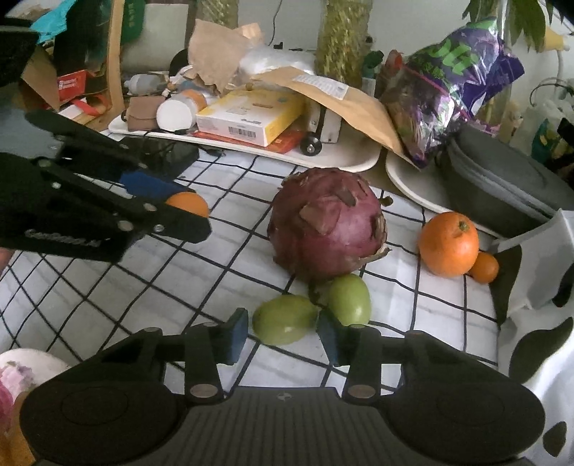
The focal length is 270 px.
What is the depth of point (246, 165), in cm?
28.2
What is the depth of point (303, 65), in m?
0.33
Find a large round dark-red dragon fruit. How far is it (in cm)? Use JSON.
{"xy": [327, 227], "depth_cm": 14.3}
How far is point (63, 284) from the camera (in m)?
0.18
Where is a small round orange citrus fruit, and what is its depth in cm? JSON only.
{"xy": [188, 201], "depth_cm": 16.1}
